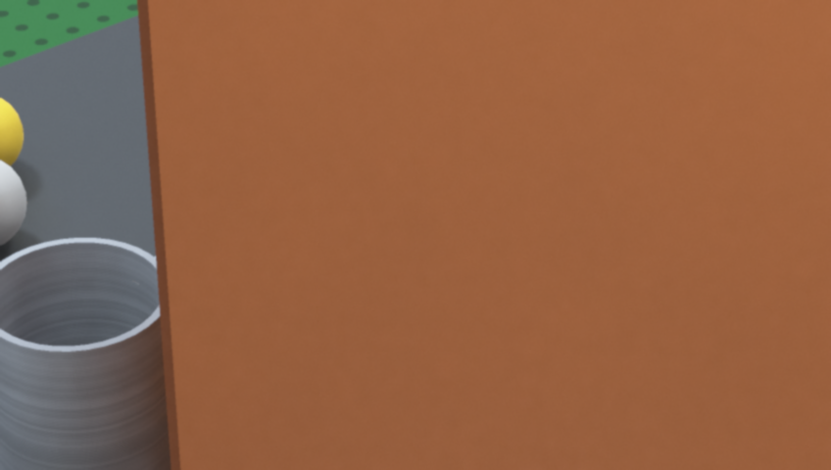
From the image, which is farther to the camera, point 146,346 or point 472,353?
point 146,346

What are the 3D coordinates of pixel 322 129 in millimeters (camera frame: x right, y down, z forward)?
(-23, -26, 608)

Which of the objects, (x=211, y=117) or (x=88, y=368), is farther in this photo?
(x=88, y=368)

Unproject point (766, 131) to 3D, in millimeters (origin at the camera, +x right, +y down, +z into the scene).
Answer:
(87, -26, 607)

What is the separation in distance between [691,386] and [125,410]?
31.2 cm

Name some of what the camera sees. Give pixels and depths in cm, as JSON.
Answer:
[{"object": "mug", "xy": [83, 384], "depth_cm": 89.1}]

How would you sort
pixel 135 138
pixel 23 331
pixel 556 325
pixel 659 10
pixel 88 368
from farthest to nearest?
pixel 135 138 > pixel 23 331 > pixel 88 368 > pixel 556 325 > pixel 659 10

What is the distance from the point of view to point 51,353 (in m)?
0.883

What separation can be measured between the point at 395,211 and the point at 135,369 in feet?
0.980

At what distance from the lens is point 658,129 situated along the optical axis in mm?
607

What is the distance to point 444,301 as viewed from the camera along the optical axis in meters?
0.637

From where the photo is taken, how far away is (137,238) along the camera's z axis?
110.7 centimetres

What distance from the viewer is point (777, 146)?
1.998ft

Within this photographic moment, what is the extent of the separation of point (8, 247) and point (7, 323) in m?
0.167

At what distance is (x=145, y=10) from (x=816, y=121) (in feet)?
0.549

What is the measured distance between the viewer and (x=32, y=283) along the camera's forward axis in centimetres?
94.1

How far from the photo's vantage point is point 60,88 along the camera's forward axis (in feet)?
3.985

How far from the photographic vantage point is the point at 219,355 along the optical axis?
2.128ft
